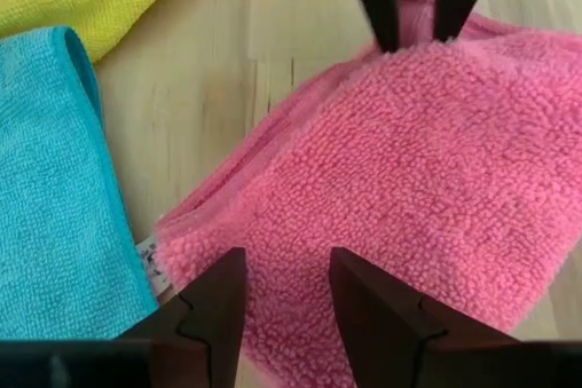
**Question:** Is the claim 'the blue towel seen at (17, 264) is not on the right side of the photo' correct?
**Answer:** yes

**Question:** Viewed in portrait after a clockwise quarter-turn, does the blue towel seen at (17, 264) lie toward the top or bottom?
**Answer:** top

